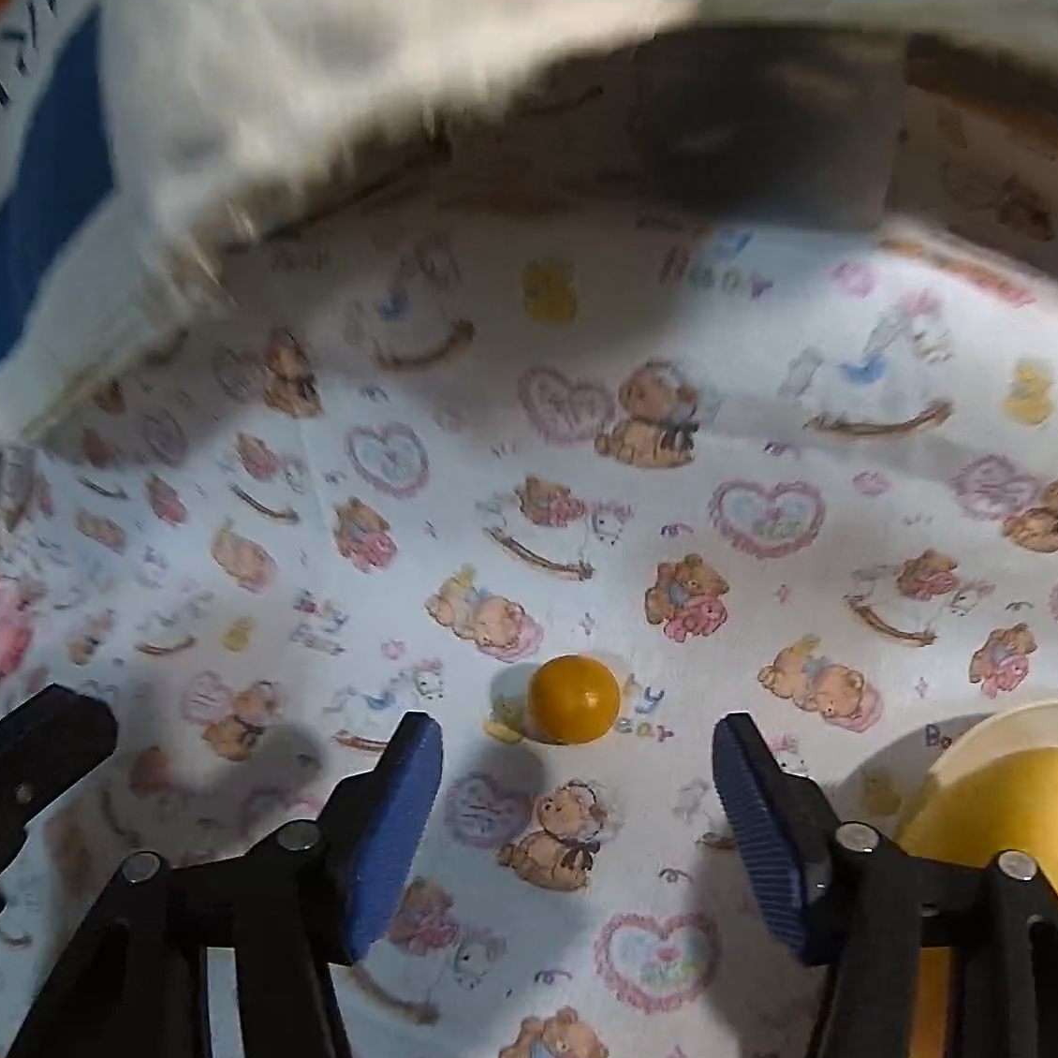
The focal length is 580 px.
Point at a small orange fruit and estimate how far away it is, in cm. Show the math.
Pixel: (574, 697)
Opposite edges: (525, 700), (620, 700)
Size in pixels = 620 - 525 = 95 px
Real size ≈ 3.0 cm
Distance = focal length * real size / size in pixels = 580 * 3.0 / 95 = 18.3 cm
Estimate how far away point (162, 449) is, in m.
0.222
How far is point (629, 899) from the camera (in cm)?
15.2
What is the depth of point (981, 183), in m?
0.151
